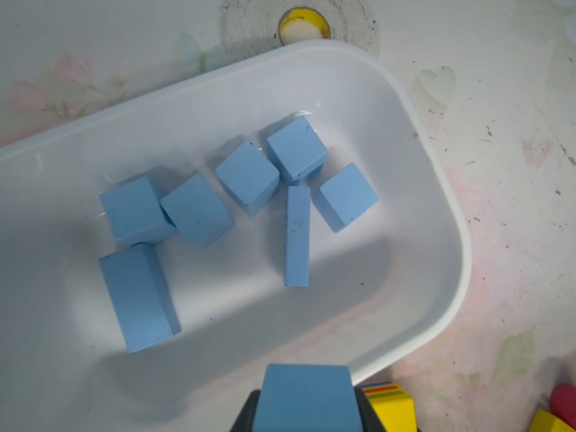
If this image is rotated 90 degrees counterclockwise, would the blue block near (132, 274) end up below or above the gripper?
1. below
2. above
1
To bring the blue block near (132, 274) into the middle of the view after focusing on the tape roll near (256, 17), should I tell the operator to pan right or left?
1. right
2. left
2
